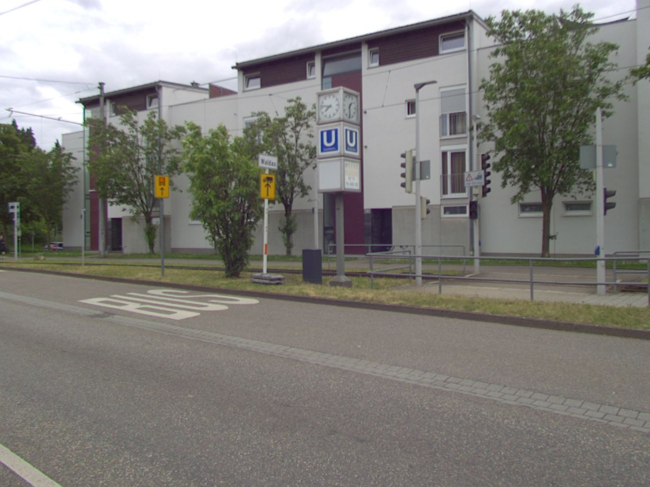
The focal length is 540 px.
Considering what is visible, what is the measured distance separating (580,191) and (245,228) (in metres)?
13.4

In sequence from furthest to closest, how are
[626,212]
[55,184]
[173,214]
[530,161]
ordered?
[55,184] > [173,214] > [626,212] > [530,161]

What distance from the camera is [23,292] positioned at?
1442 centimetres

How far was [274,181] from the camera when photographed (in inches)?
518

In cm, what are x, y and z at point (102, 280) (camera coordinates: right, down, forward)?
(-676, 110, 1625)

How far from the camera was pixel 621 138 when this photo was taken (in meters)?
21.6

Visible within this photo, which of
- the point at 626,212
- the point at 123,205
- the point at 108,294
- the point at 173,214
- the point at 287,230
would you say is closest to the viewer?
the point at 108,294

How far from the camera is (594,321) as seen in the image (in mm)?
7674

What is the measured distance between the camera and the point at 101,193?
32980mm

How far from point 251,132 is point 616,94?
54.7 feet

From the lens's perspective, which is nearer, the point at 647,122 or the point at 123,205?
the point at 647,122

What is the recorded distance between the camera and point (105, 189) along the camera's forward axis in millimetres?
31574

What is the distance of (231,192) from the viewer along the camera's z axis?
14.6 metres

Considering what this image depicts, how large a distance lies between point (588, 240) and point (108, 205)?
86.9ft

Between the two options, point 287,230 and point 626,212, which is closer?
point 626,212

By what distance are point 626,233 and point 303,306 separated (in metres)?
16.9

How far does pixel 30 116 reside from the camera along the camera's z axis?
28858mm

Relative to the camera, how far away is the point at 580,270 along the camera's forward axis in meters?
18.3

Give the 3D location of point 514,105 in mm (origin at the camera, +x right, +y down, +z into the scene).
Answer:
(6889, -4875, 19409)

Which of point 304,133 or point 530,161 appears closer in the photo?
point 530,161

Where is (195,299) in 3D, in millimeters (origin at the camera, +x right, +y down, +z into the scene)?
(-2924, 1205, 12069)

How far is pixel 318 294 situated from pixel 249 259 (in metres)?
4.21

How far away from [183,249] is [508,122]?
72.8ft
